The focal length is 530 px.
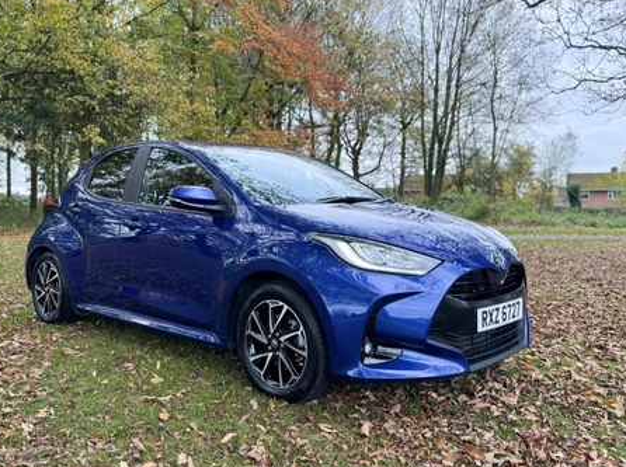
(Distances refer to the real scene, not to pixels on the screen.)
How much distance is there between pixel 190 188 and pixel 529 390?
2.46 m

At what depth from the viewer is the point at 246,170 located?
3.55 metres

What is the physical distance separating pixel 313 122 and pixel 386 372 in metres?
18.2

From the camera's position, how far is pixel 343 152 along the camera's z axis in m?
23.4

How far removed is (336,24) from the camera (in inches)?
754

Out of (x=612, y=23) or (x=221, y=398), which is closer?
(x=221, y=398)

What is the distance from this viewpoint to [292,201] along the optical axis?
3289 mm

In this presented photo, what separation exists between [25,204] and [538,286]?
19.5 meters

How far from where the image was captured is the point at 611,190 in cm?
5891

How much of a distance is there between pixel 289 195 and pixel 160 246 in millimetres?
934

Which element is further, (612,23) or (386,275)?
(612,23)

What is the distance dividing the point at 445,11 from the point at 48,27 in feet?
48.6

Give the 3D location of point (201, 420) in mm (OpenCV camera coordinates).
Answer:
(-601, 999, 2844)

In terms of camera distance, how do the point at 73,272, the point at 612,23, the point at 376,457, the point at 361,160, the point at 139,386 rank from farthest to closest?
the point at 361,160 > the point at 612,23 > the point at 73,272 > the point at 139,386 > the point at 376,457

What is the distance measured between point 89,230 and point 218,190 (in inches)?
54.0

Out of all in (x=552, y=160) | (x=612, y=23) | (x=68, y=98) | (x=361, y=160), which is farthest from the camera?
(x=552, y=160)

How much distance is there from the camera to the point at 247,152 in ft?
12.8

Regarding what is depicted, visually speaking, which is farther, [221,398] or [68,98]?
[68,98]

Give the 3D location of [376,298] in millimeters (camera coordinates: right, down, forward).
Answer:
(313, 317, 2640)

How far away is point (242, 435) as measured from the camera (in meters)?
2.70

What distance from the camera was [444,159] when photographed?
22.0m

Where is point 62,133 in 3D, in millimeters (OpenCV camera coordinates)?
(-7976, -3172, 16321)

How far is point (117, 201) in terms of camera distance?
13.0ft
